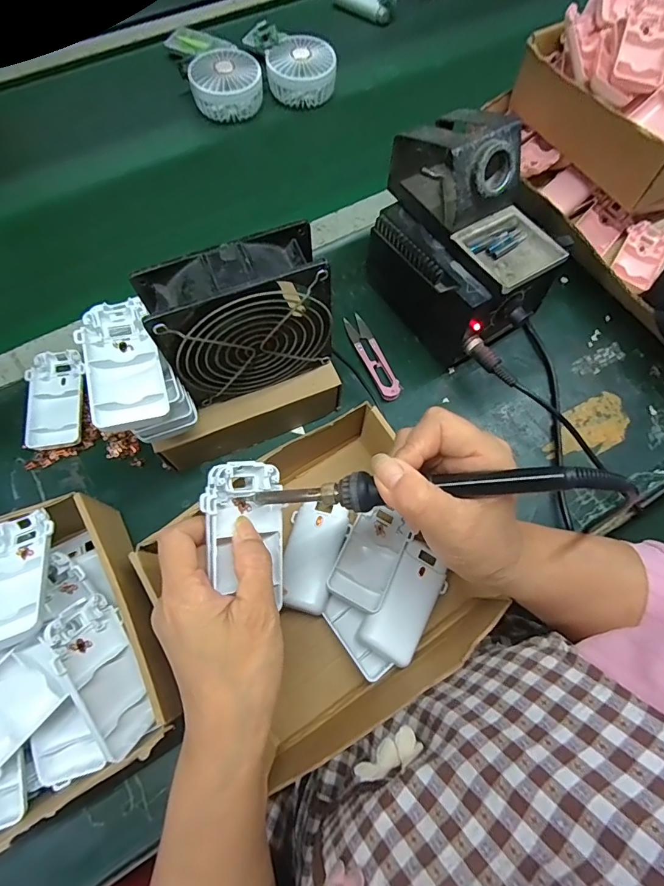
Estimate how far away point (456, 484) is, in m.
0.236
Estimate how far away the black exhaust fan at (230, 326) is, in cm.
32.3
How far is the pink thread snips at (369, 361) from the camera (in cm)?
44.5
